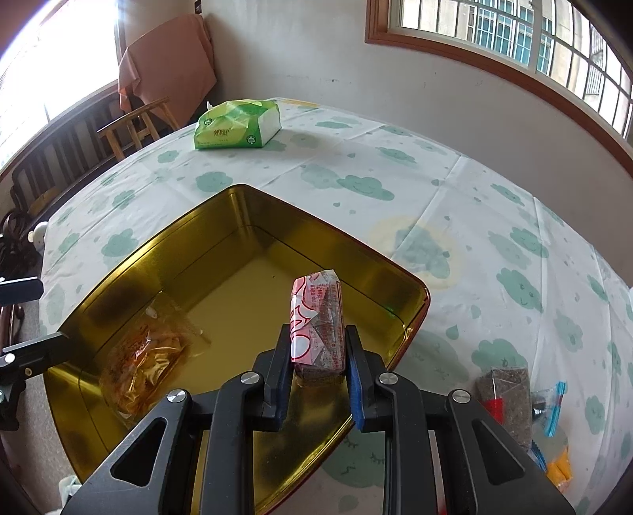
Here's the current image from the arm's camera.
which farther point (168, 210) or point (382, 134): point (382, 134)
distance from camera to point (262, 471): 10.6 cm
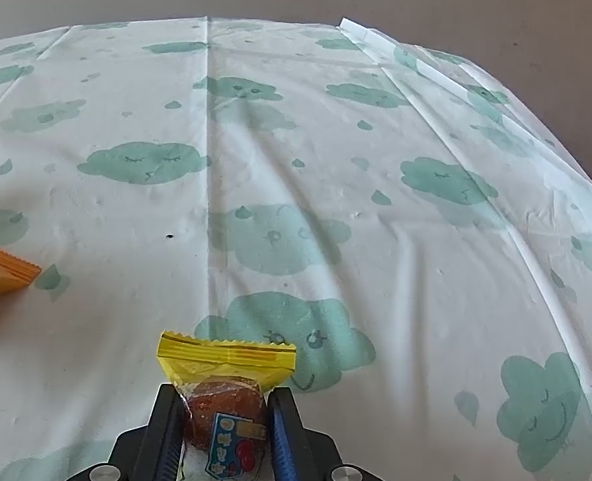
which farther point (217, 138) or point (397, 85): point (397, 85)
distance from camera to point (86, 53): 34.4 cm
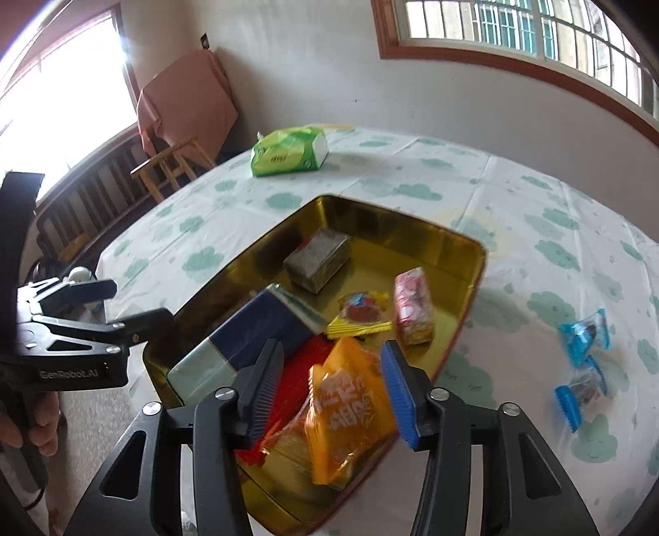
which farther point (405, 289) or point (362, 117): point (362, 117)
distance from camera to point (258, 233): 31.7 cm
